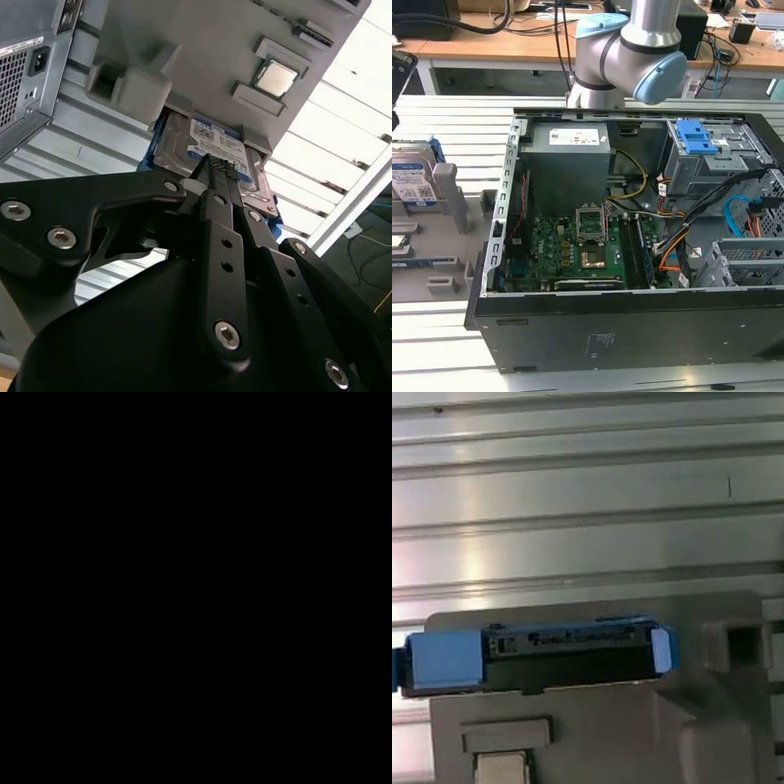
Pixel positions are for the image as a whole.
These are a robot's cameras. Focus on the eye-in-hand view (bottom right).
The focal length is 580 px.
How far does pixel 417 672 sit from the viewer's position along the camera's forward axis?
215 mm

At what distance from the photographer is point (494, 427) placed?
1.275ft

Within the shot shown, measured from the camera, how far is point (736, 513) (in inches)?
15.27

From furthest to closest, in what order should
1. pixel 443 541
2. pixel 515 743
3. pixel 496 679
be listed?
pixel 443 541 → pixel 515 743 → pixel 496 679

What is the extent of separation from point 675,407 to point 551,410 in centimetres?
8.3

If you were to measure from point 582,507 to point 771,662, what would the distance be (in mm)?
155

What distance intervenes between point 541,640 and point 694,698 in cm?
17.9

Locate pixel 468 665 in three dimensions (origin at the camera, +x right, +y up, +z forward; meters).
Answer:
(-0.045, -0.029, 0.216)

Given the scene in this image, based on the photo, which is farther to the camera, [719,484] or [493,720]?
[719,484]

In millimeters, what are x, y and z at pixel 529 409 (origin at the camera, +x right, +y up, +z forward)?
(-39, 120, 390)

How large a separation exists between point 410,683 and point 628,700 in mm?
180

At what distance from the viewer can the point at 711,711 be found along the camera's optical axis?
0.371 meters

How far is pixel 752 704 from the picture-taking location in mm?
373

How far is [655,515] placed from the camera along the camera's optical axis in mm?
387

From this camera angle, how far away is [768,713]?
373 millimetres

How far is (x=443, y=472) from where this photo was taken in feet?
1.269

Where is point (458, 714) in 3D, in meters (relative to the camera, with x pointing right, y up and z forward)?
(-0.082, -0.080, 0.362)

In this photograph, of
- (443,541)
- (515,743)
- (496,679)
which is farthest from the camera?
(443,541)

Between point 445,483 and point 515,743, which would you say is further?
point 445,483

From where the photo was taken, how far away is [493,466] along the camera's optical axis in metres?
0.388

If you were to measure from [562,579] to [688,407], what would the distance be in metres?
0.144

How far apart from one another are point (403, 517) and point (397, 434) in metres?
0.056

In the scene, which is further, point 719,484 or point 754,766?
point 719,484
